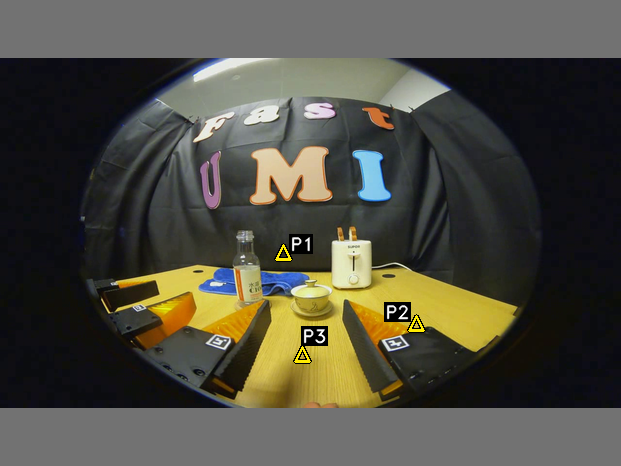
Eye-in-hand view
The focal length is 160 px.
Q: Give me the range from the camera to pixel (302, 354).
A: 0.167 m
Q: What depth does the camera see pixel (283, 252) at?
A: 0.725 m
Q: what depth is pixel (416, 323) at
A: 0.201 m
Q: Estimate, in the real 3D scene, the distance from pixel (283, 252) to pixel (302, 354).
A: 0.581 m
